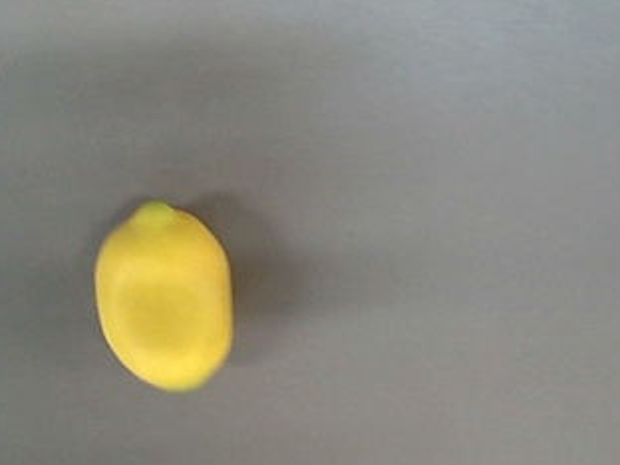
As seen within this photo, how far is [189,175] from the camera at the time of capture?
15.20 inches

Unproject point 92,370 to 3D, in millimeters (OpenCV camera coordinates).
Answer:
(-116, 74, 416)

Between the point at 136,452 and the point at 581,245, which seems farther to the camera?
the point at 136,452

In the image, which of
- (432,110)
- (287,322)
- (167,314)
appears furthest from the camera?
(287,322)

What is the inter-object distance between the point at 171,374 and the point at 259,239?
8.0 centimetres

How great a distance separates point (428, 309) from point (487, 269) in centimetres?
3.7

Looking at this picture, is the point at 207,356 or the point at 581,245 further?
the point at 581,245

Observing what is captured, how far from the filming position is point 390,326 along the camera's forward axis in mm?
404

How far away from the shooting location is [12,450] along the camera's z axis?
1.412 ft

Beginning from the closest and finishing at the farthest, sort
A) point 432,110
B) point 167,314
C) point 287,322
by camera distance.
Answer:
1. point 167,314
2. point 432,110
3. point 287,322

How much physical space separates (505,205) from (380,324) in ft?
0.29

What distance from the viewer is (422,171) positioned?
381mm

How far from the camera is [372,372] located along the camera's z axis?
0.41m

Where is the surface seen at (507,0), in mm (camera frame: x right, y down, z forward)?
(92, -108, 358)

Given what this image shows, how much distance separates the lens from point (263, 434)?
0.42 meters

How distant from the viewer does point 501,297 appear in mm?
397

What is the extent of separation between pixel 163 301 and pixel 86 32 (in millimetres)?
131

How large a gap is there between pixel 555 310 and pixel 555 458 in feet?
0.30

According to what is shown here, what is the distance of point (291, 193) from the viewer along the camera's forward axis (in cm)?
38.7

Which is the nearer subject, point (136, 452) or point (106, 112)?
point (106, 112)

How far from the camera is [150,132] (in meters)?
0.38

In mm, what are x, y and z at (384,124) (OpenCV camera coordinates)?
(37, -52, 376)

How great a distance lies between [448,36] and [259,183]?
0.377 ft
